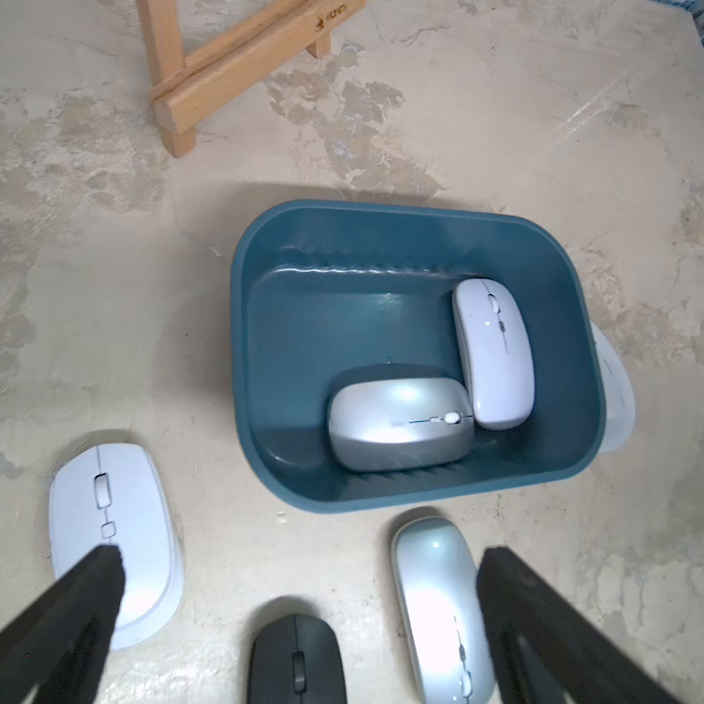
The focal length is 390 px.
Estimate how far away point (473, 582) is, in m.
0.265
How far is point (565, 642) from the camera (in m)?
0.066
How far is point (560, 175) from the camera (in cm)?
38.6
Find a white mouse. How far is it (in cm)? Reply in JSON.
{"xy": [494, 354], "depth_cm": 28.9}
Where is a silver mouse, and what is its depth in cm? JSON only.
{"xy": [400, 423], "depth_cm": 25.8}
